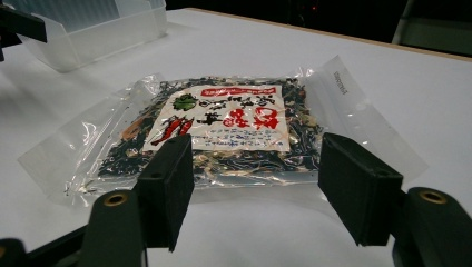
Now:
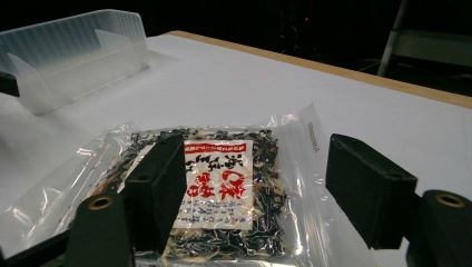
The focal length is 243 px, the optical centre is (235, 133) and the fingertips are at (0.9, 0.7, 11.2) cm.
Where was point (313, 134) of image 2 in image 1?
[340, 80]
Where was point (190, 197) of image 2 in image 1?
[227, 127]
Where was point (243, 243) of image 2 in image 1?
[282, 160]
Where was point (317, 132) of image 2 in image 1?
[344, 78]
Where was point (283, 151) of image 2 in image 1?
[311, 94]
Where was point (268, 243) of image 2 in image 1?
[306, 160]
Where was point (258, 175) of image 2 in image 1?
[290, 110]
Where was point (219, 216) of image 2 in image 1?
[257, 141]
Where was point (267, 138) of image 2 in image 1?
[294, 85]
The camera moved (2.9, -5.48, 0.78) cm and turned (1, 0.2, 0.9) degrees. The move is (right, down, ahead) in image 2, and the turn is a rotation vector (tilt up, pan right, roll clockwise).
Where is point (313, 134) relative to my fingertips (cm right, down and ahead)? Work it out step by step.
In image 1: (340, 80)
Lens distortion: small
Corrected for the turn = (340, 80) rotated by (-1, -0.2, -0.9) degrees = (338, 83)
Shift in y = 83 − 134 = -51 px
Pixels from centre = 83 − 133 = -50 px
Depth = (focal length × move down − pixels from centre × move ahead) / shift = (243 × (-5.48) − (-50) × 0.78) / (-51) = (-1331.64 − (-39)) / (-51) = -1292.64 / (-51) = 25.3 cm
Right of the camera = (x − centre x) × depth / focal length = (313 − 235) × 25.3 / 243 = 8.1 cm
Down from the camera = (y − centre y) × depth / focal length = (134 − 133) × 25.3 / 243 = 0.1 cm
From the fingertips = (right, down, depth) − fingertips = (8.1, 0.1, 25.3) − (0.9, 0.7, 11.2) = (7.2, -0.6, 14.1) cm
Between the fingers? no
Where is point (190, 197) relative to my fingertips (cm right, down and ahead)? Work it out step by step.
In image 1: (227, 127)
Lens distortion: small
Corrected for the turn = (227, 127) rotated by (-1, -0.2, -0.9) degrees = (226, 131)
Shift in y = 131 − 197 = -66 px
Pixels from centre = 131 − 133 = -2 px
Depth = (focal length × move down − pixels from centre × move ahead) / shift = (243 × (-5.48) − (-2) × 0.78) / (-66) = (-1331.64 − (-1.56)) / (-66) = -1330.08 / (-66) = 20.2 cm
Right of the camera = (x − centre x) × depth / focal length = (190 − 235) × 20.2 / 243 = -3.7 cm
Down from the camera = (y − centre y) × depth / focal length = (197 − 133) × 20.2 / 243 = 5.3 cm
From the fingertips = (right, down, depth) − fingertips = (-3.7, 5.3, 20.2) − (0.9, 0.7, 11.2) = (-4.6, 4.6, 9.0) cm
Between the fingers? no
